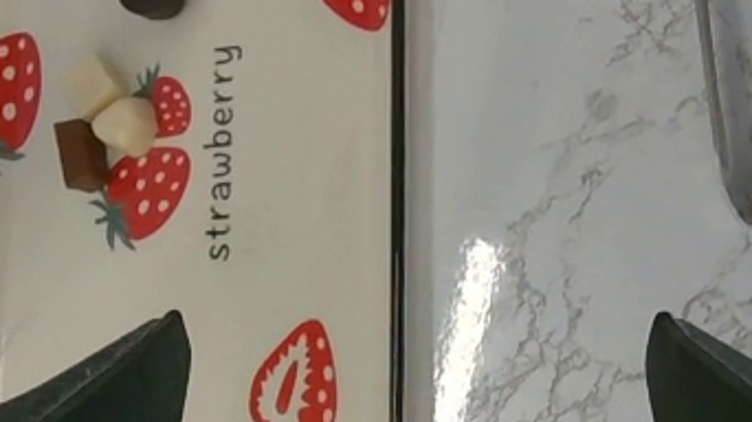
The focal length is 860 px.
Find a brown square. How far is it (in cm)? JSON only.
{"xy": [80, 154], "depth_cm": 43.6}
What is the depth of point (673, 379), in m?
0.135
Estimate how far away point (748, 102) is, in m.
0.337
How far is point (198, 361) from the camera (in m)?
0.417
